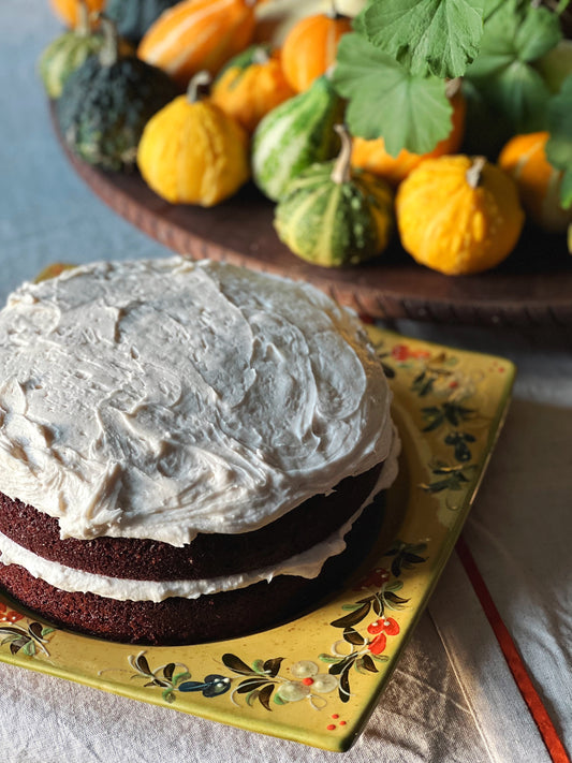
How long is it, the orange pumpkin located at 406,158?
Approx. 8.2 cm
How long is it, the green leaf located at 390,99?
Approx. 8.7 cm
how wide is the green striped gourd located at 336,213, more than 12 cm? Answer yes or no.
No
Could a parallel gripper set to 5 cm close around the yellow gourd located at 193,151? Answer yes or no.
No
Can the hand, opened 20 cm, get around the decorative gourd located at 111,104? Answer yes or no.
Yes
